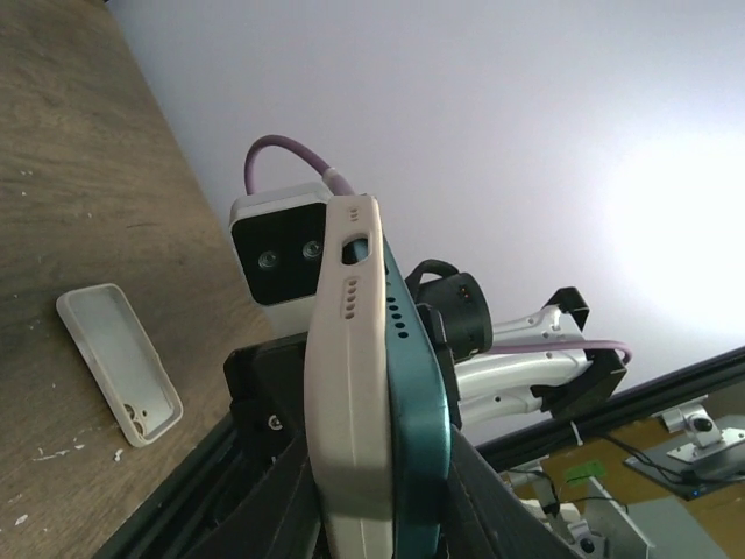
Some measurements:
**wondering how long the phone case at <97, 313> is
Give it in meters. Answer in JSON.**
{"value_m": 0.154}

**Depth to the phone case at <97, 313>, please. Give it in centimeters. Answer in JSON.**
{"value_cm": 41.3}

